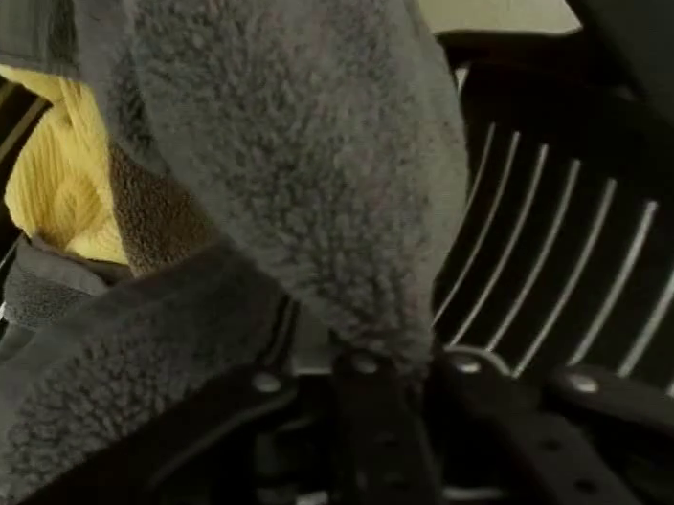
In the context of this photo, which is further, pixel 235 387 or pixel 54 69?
pixel 54 69

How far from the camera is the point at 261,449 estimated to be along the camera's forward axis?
0.117 metres

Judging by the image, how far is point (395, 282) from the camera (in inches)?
5.34

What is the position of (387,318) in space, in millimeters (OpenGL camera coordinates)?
(9, -12, -136)

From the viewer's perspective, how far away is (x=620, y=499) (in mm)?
90

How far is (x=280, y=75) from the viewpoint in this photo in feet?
0.440

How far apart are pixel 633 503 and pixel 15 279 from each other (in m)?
0.482

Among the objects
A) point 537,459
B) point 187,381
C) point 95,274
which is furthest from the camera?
point 95,274

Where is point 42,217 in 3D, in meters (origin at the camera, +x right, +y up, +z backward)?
(-0.216, 0.026, -0.495)

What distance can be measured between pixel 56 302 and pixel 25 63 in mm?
167

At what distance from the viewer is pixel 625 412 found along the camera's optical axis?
119 mm

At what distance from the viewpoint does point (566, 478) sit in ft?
0.310

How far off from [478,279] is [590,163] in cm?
9.9

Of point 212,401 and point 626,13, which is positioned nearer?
point 212,401

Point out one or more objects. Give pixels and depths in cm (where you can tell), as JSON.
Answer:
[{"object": "towel", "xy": [298, 115]}, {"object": "slatted backrest", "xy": [653, 277], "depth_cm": 36.8}]

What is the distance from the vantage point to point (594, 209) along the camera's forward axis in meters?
0.400

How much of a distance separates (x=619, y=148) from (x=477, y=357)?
0.294 meters

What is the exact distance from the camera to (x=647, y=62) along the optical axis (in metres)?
0.435
